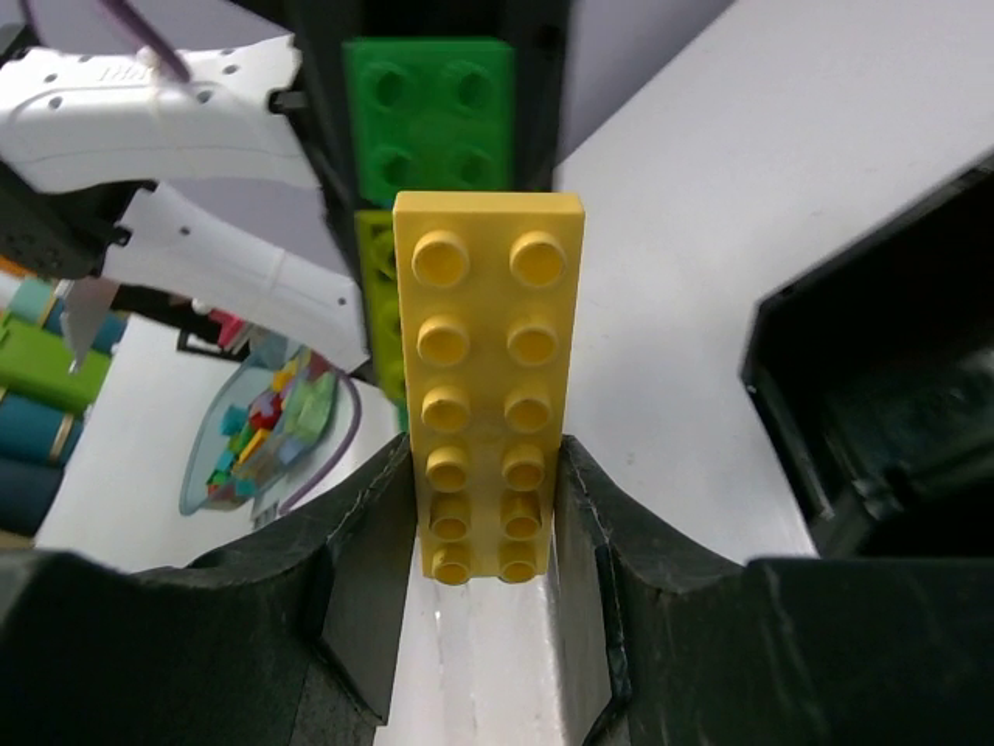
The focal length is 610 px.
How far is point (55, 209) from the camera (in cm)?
37.2
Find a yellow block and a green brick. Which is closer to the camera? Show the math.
Yellow block: pixel (488, 260), depth ≈ 10.5 cm
Green brick: pixel (429, 101), depth ≈ 12.5 cm
Comparison: 10.5 < 12.5
Closer: yellow block
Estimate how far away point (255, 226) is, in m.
0.748
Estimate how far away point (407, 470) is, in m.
0.126
